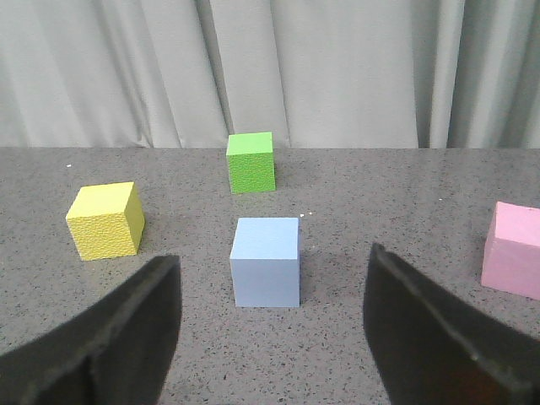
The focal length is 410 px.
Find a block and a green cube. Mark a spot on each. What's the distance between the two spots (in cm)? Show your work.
Block: at (105, 217), depth ≈ 43.6 cm
Green cube: at (250, 151), depth ≈ 53.0 cm
Gap across the image ≈ 16.5 cm
Depth gap = 53.0 - 43.6 = 9.4 cm
Straight-line distance = √(gap across the image² + depth gap²) = √(16.5² + 9.4²) = 19.0 cm
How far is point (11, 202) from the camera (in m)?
0.581
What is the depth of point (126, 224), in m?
0.445
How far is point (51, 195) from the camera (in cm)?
58.9
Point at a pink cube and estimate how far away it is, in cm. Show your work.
Pixel: (510, 270)
Edge pixels: (509, 292), (520, 206)
Apparent size = √((520 - 509)² + (292 - 206)²) = 87 px
Actual size ≈ 8.1 cm
Distance = focal length × actual size / apparent size = 410 × 8.1 / 87 = 38.2 cm
